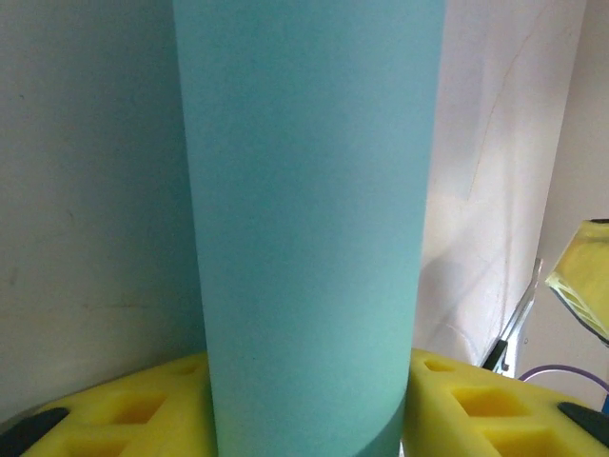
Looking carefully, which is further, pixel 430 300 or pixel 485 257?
pixel 485 257

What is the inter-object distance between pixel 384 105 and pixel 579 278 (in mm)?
148

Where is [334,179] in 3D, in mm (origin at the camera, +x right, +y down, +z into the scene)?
(4, -6, 50)

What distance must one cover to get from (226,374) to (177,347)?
0.035 meters

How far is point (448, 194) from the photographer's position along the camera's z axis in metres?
0.209

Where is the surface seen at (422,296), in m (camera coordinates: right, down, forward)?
(0.067, 0.039, 0.213)

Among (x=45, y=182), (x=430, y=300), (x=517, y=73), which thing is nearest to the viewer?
(x=45, y=182)

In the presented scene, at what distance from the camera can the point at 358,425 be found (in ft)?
0.202

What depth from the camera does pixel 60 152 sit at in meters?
0.064

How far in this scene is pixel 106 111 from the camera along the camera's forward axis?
0.223ft

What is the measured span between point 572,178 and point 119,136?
24.08 inches

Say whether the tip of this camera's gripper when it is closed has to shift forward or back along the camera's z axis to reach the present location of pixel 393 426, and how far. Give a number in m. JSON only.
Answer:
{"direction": "back", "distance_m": 0.021}

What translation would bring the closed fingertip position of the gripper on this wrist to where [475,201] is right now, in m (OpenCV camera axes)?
(0.113, -0.053, 0.157)

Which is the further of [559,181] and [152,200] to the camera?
[559,181]

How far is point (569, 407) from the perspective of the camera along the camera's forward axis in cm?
6.2

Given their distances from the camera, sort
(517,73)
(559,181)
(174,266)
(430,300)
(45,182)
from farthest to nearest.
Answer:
(559,181), (517,73), (430,300), (174,266), (45,182)

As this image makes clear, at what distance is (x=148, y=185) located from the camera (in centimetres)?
7.7

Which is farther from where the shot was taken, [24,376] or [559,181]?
[559,181]

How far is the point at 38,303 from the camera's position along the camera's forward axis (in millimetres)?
66

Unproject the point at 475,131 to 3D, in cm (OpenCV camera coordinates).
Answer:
(10.1, -5.7, 22.1)

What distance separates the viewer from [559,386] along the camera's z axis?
0.631m

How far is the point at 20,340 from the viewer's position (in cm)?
6.5

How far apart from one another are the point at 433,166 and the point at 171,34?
0.144 meters

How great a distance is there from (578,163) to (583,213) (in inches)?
2.89

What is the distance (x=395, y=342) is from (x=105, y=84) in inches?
2.66

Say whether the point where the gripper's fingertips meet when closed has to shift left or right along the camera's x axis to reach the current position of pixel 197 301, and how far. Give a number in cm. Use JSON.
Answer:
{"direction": "left", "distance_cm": 2.8}

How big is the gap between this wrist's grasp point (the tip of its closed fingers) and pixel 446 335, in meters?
0.207
